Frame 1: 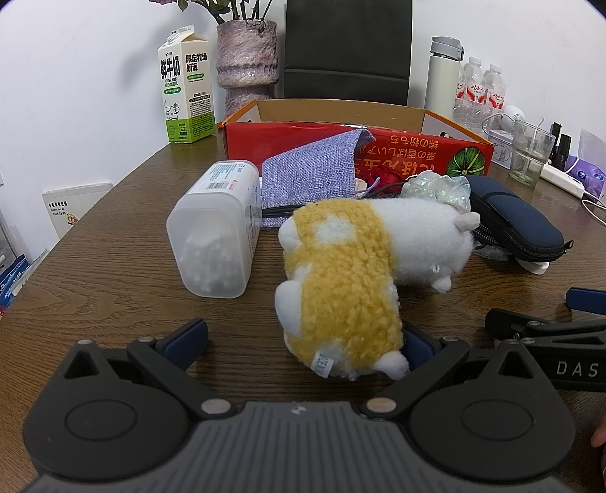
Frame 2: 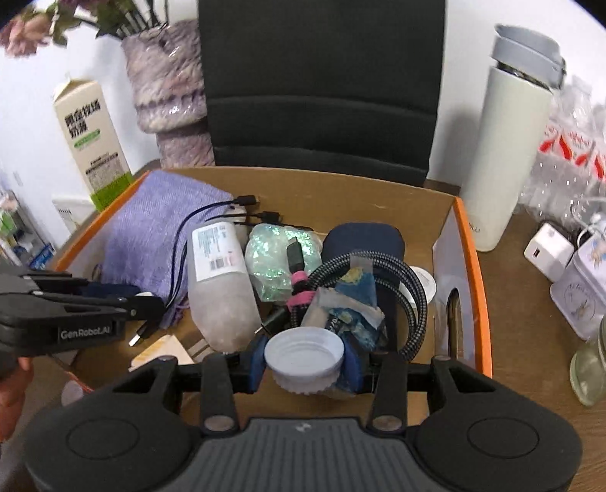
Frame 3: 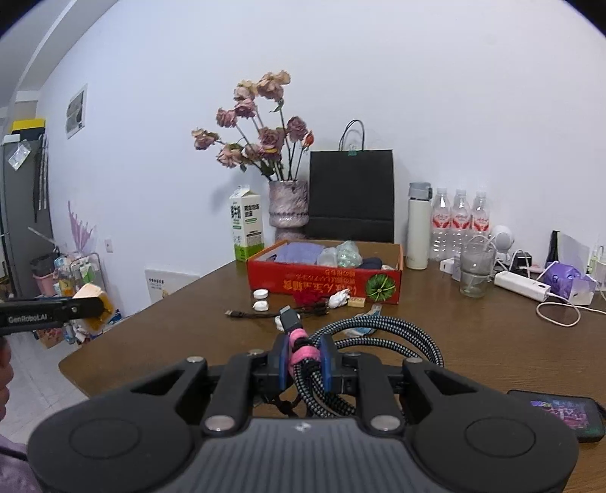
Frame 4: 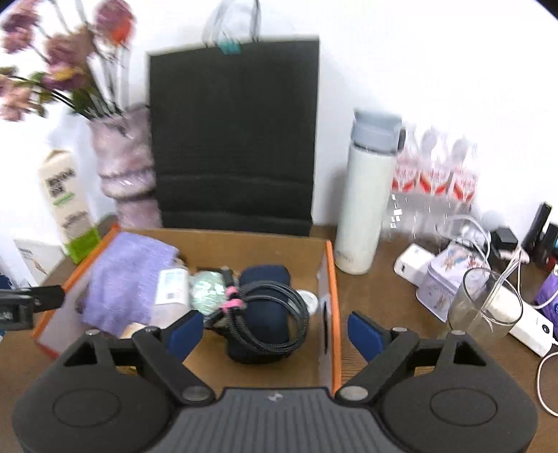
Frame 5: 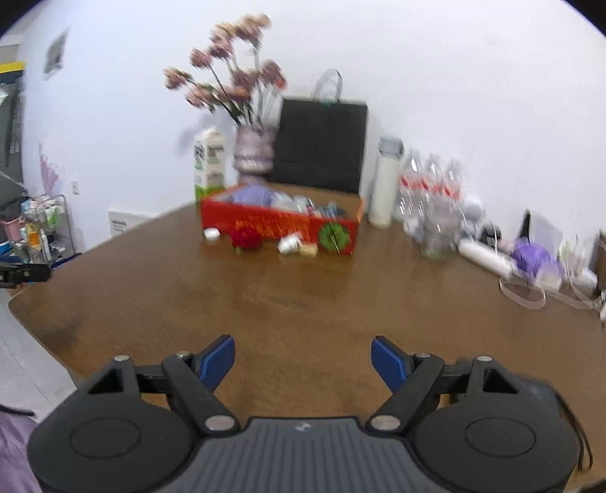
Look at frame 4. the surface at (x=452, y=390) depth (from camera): 46 millimeters
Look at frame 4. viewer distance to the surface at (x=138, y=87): 408 millimeters
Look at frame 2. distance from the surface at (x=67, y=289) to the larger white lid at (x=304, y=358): 189 millimeters
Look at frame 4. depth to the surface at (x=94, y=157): 518 millimeters
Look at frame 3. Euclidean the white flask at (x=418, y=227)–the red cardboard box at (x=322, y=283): 327 millimeters
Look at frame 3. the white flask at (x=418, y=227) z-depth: 694 millimeters
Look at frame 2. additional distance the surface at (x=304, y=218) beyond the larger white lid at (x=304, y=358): 172 millimeters
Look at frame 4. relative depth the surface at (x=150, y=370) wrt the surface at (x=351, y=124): -359 millimeters
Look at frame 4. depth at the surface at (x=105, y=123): 340 millimeters
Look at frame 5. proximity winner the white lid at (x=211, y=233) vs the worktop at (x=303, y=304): The worktop
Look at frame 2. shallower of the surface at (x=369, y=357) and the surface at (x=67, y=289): The surface at (x=369, y=357)
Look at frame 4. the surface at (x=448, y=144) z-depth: 388 millimeters
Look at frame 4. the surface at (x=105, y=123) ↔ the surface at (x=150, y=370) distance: 420 millimeters
